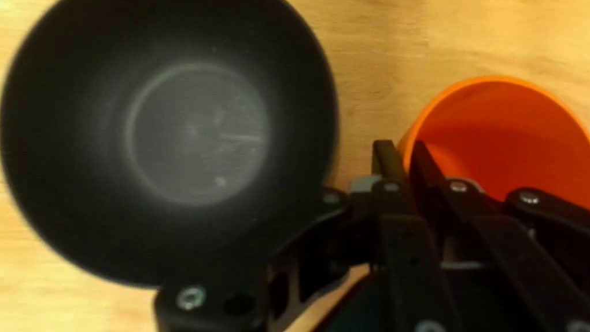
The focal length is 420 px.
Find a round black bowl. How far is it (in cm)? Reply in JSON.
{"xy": [196, 130], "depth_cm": 28.5}
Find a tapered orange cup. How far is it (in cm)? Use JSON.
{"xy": [514, 143], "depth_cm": 19.1}
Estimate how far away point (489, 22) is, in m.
0.309
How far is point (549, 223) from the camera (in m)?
0.111
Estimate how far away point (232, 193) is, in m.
0.280
